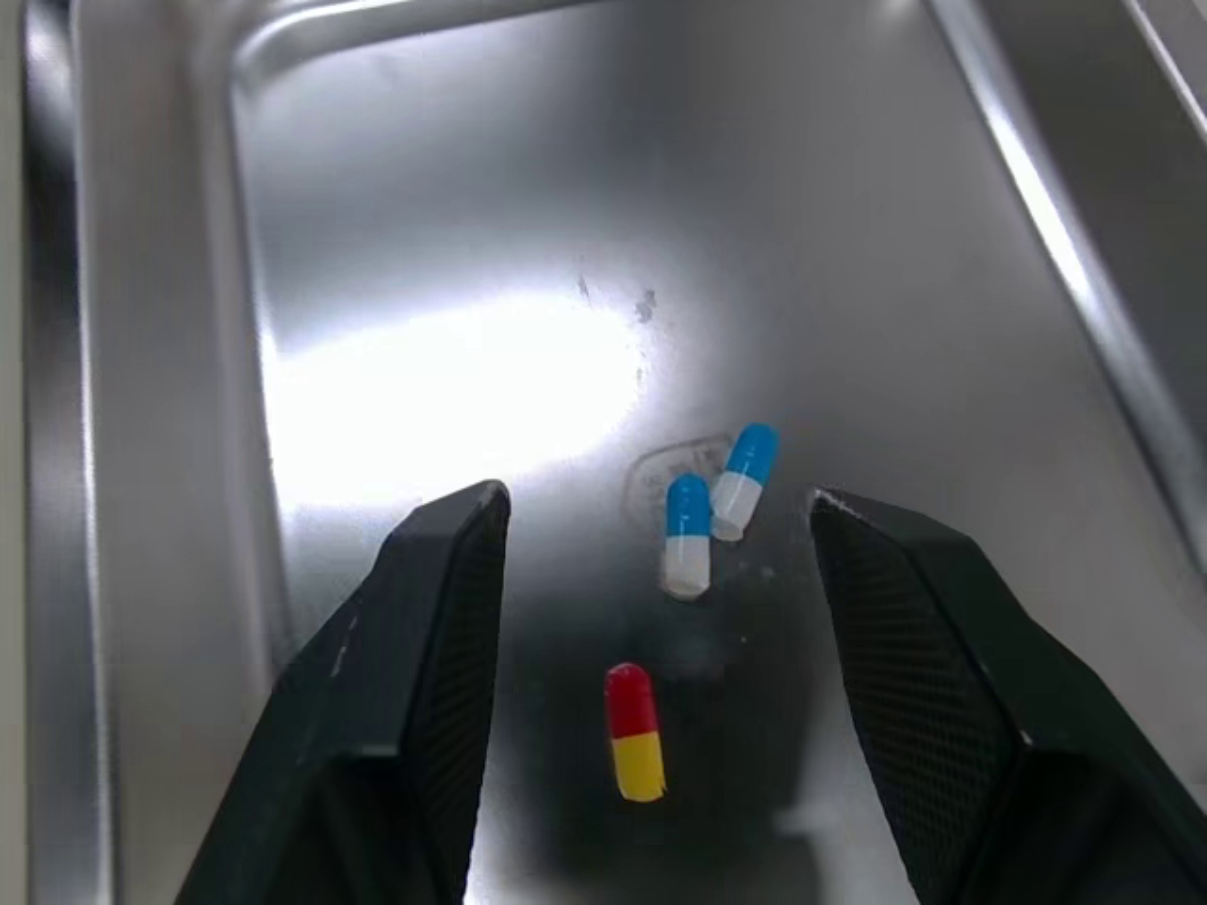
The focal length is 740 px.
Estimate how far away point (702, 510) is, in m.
0.127
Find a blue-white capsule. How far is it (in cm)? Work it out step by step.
Position in the image: (685, 557)
Edges: (686, 476), (686, 598)
Apparent size = 598 − 476 = 122 px
Actual size ≈ 2.1 cm
Depth = focal length × actual size ÷ apparent size = 740 × 2.1 ÷ 122 = 12.7 cm
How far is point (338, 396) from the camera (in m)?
0.134
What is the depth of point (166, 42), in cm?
14.9
